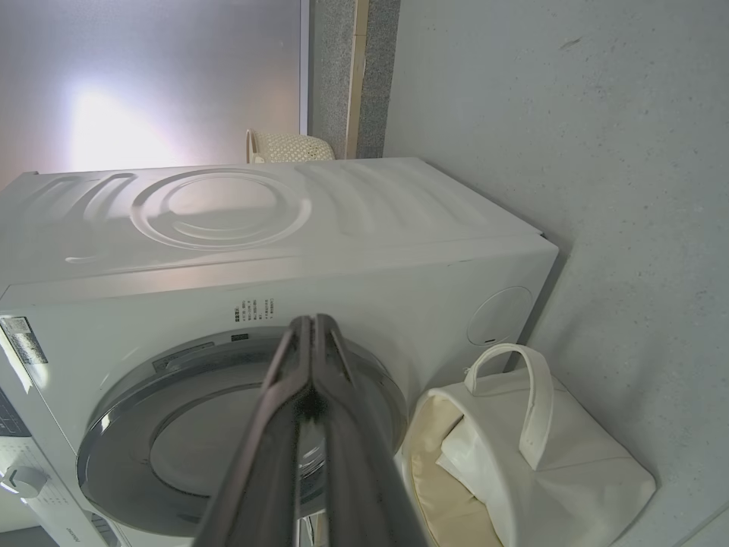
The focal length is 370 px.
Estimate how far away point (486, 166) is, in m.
0.627
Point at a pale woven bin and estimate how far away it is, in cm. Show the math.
Location: (272, 147)
Endpoints: (246, 146), (329, 146)
Apparent size = 329 − 246 = 83 px
Physical size ≈ 21.1 cm
Depth = focal length × physical size ÷ apparent size = 370 × 21.1 ÷ 83 = 94.1 cm
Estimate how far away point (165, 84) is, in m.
1.042
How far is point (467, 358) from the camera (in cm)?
54.6
